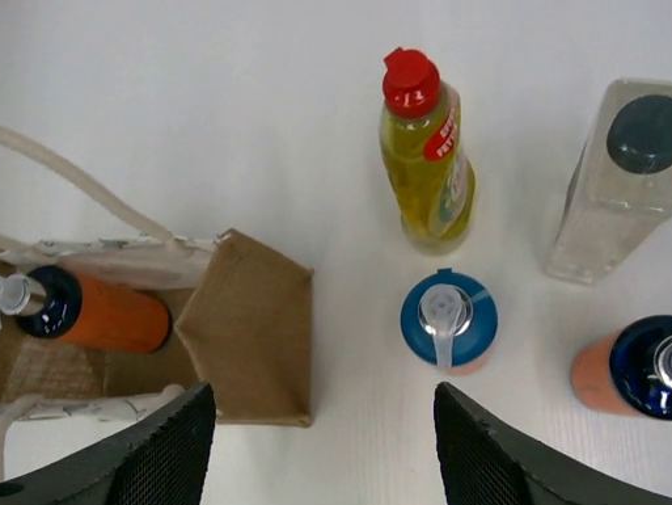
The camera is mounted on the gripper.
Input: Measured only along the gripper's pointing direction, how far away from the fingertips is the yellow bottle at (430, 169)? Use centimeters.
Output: About 18.1 centimeters, forward only.
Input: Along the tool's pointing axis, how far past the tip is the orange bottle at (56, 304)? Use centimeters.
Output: It's 16.6 centimeters.
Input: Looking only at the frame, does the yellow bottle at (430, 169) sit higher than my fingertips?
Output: Yes.
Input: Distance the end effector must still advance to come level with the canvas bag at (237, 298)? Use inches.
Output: Around 6.4 inches to go.
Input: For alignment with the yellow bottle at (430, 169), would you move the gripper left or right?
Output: Right!
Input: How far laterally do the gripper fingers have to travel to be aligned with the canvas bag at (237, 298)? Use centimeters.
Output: 6.4 centimeters left, approximately.
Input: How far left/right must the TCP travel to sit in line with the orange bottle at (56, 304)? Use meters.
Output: 0.198 meters left or so.
